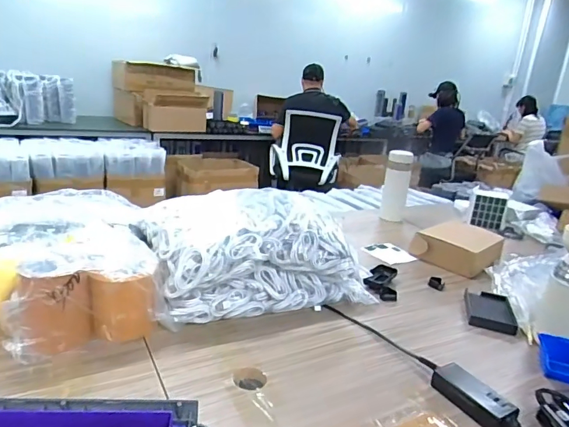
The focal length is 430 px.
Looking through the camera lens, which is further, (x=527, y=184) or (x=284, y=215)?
(x=527, y=184)

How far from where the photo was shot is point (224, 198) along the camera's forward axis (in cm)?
101.7

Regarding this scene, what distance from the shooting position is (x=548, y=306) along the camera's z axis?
97.1 centimetres

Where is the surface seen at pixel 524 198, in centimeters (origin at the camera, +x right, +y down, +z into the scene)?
(135.0, -8.5, 243.3)

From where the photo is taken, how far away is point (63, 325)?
2.203 ft

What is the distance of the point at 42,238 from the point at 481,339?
0.878m

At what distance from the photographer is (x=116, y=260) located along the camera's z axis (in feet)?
2.369

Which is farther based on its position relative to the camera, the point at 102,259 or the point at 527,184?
the point at 527,184

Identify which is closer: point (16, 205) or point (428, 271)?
point (16, 205)

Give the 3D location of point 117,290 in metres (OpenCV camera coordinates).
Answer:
(-0.271, 0.125, 0.693)

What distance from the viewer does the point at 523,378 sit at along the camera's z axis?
2.613 ft

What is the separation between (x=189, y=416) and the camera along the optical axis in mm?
454

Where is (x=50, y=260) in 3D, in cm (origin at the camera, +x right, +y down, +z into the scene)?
(-36.9, 7.4, 67.0)

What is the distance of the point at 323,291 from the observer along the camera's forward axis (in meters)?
0.923

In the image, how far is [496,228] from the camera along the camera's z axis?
181.6 centimetres

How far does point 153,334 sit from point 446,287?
2.416 feet

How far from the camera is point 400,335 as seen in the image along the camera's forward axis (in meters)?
0.833

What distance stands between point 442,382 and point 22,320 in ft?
2.220

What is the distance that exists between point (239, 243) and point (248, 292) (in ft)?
0.344

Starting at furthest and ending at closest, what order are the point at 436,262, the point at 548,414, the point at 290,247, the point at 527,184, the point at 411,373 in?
the point at 527,184
the point at 436,262
the point at 290,247
the point at 411,373
the point at 548,414

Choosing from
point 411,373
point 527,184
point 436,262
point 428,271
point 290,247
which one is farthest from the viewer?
point 527,184

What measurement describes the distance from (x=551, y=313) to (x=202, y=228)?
2.618 ft

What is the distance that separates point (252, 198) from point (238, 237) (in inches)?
8.45
